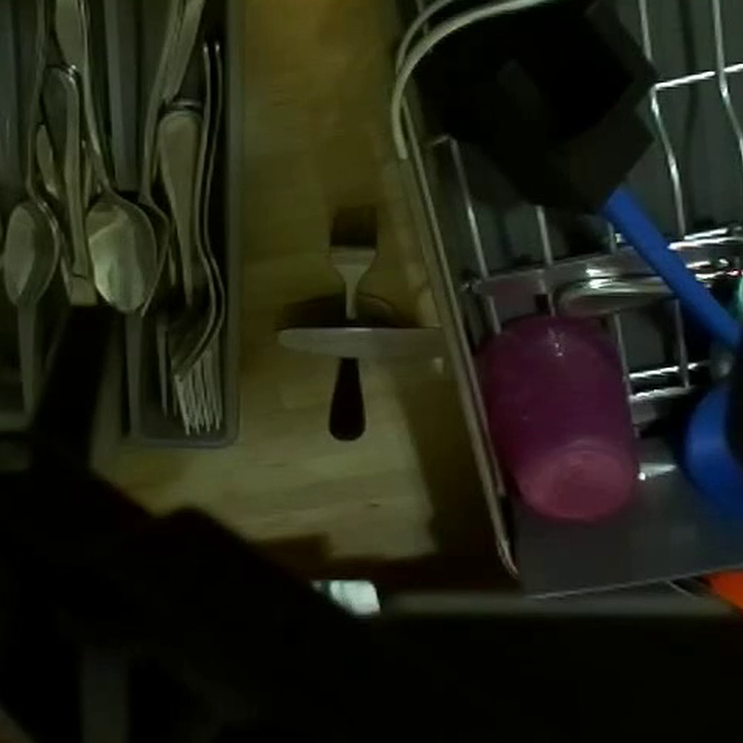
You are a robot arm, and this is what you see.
**Question:** Would you mind estimating how wide the purple cup is? Round it.
**Answer:** The span of the purple cup from edge to edge is 7 centimeters.

**Question:** Compute the real length of the purple cup. Round it.
**Answer:** The longest side of the purple cup is approximately 10 centimeters.

